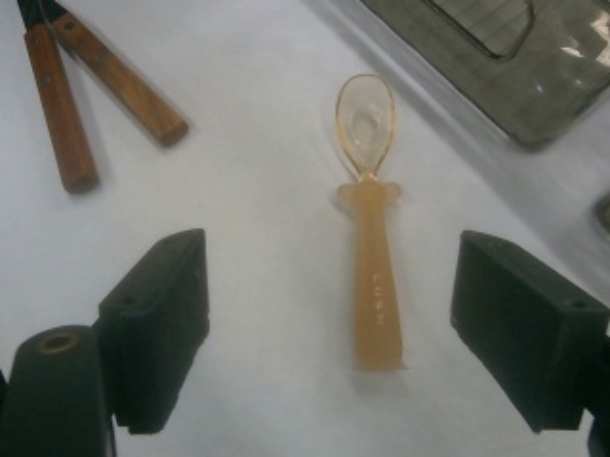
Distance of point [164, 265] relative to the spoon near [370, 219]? Around 10.8 cm, point to point.
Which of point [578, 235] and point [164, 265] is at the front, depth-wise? Point [164, 265] is closer to the camera.
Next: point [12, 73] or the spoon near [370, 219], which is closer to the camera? Closer: the spoon near [370, 219]
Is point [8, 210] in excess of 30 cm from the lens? no
